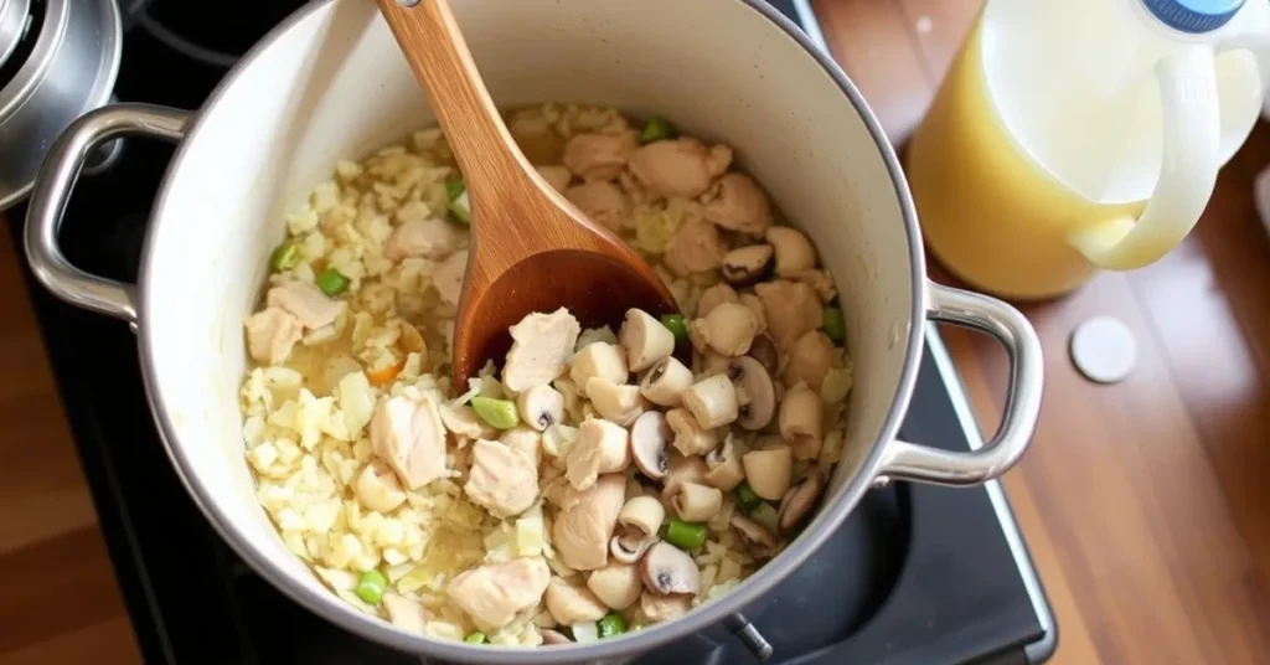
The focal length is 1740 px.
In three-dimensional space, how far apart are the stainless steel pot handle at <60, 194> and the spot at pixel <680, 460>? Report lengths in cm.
26.9 centimetres
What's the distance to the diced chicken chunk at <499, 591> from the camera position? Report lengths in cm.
68.7 centimetres
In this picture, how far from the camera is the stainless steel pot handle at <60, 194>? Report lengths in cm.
62.7 centimetres
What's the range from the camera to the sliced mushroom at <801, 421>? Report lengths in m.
0.717 metres
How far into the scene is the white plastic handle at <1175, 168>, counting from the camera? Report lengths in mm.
657 millimetres
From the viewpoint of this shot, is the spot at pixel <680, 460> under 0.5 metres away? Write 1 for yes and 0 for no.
0
